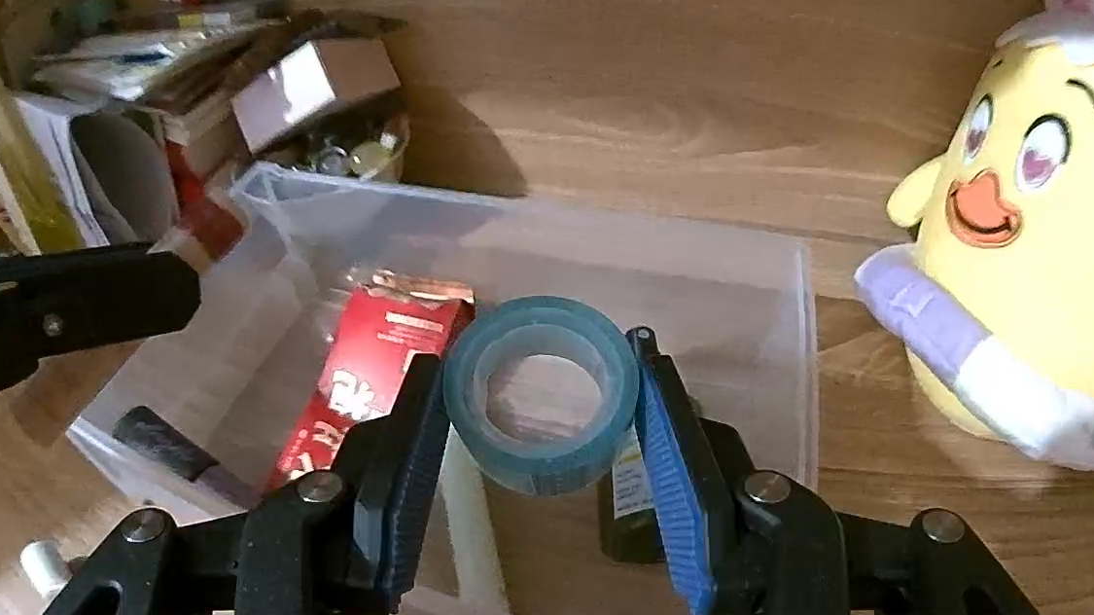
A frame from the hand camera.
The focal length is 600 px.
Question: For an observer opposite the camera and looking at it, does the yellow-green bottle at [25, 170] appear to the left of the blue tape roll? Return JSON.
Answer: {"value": "no"}

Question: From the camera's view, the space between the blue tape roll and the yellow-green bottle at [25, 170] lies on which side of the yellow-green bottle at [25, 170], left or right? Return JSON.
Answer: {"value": "right"}

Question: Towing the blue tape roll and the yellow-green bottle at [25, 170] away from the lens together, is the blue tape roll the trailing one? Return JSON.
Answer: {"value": "yes"}

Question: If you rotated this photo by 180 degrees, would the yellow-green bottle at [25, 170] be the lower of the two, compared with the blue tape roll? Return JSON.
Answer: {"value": "yes"}

